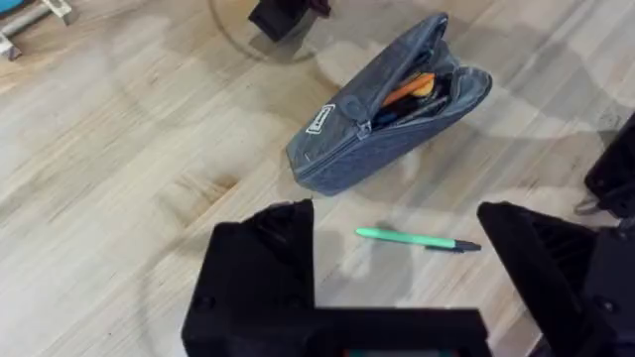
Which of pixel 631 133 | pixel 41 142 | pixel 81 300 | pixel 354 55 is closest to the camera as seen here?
pixel 81 300

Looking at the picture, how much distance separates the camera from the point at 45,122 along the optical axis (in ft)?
1.212

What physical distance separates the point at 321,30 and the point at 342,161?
19.8cm

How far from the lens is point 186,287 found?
1.175 feet

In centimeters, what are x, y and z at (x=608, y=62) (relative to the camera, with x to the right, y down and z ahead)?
(41.5, -16.8, 51.0)

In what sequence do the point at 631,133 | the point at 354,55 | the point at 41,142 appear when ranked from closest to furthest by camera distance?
the point at 41,142, the point at 354,55, the point at 631,133

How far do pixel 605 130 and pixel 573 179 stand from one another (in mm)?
93

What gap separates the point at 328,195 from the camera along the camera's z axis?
399 millimetres

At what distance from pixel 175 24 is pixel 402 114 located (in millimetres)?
279

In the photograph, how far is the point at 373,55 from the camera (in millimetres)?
449

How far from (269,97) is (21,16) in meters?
0.269

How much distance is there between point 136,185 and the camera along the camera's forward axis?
37.1 centimetres

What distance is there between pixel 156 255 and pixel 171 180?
0.077m

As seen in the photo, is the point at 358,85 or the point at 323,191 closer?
the point at 358,85

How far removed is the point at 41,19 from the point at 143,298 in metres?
0.319

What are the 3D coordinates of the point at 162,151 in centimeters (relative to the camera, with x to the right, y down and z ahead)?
(-16.1, -3.3, 38.2)

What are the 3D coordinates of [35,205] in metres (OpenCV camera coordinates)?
(-0.272, 0.023, 0.352)

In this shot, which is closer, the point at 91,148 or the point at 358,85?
the point at 358,85

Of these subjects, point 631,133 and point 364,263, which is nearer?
point 364,263

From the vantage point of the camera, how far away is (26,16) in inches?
14.93

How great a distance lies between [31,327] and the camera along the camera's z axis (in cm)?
33.0

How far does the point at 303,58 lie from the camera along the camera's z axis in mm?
432

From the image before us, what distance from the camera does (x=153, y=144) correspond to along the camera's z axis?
38.2cm
